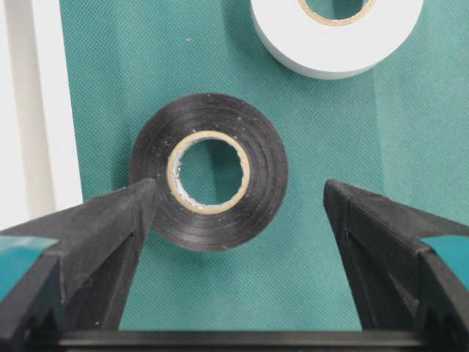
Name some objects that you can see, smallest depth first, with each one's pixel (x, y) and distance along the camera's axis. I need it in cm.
- white tape roll: [308, 44], 20.2 cm
- black tape roll: [157, 150], 20.6 cm
- white plastic tray: [39, 170], 22.3 cm

